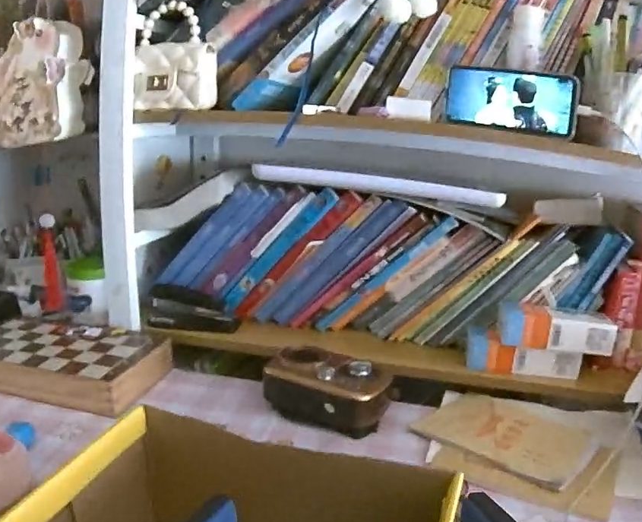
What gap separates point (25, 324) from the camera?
74.5 centimetres

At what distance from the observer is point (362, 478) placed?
1.143ft

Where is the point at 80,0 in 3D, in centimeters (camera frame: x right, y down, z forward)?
(-41.6, -47.2, 85.9)

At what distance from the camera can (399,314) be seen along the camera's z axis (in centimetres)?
74.5

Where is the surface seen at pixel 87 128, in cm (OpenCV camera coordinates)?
(-32.5, -19.7, 74.0)

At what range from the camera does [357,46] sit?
0.69 meters

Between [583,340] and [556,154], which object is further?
[583,340]

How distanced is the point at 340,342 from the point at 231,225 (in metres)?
0.22

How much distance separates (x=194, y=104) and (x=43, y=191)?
567mm

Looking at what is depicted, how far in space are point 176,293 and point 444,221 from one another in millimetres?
370

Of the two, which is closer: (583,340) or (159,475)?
(159,475)

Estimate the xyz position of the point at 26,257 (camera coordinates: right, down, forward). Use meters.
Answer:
(-0.527, -0.027, 0.926)

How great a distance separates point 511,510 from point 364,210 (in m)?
0.41

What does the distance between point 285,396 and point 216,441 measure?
23.3cm

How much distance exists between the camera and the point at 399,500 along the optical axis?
343mm

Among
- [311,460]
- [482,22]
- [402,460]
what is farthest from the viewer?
[482,22]

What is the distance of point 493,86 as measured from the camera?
610 mm

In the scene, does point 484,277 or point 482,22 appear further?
point 484,277

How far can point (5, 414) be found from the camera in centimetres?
58.3

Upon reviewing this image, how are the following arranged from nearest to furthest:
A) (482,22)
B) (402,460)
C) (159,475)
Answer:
(159,475)
(402,460)
(482,22)

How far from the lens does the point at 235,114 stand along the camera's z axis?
663 millimetres

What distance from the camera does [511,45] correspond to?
2.023 ft

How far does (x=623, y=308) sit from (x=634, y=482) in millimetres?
249
